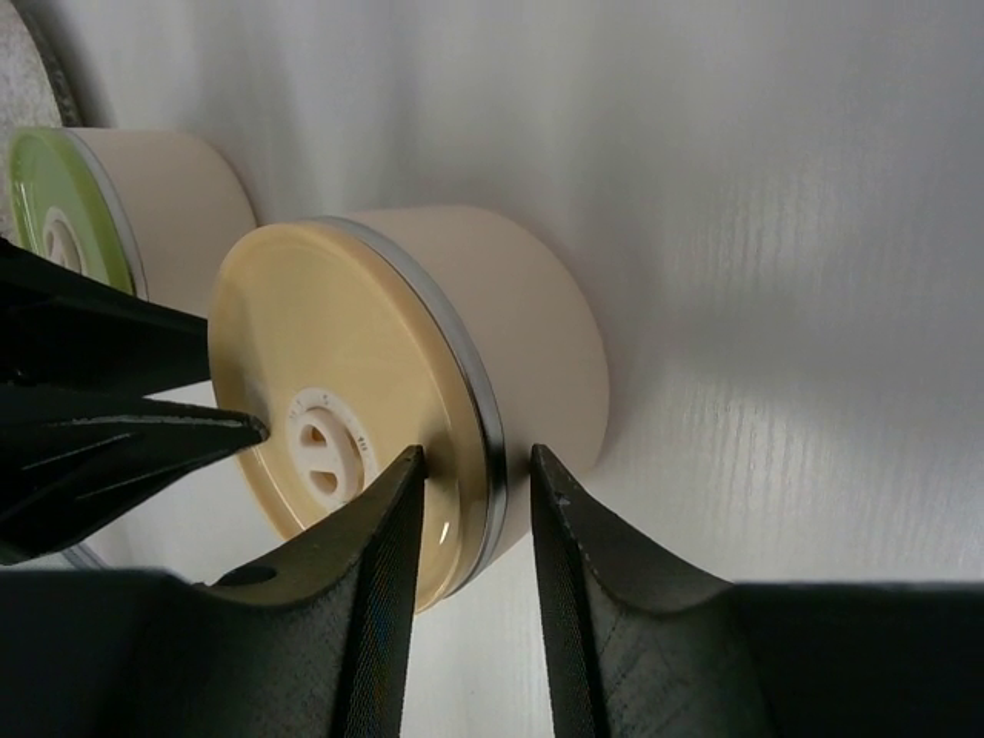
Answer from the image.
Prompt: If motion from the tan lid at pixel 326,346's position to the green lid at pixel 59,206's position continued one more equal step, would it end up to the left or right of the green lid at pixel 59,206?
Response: Left

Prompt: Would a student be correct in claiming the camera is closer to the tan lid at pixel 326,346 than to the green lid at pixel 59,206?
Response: Yes

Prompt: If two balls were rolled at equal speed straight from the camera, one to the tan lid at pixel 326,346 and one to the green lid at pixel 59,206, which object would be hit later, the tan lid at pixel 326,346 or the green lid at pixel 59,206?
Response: The green lid

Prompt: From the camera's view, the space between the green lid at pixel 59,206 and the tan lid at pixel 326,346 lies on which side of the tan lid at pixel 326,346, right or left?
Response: Left

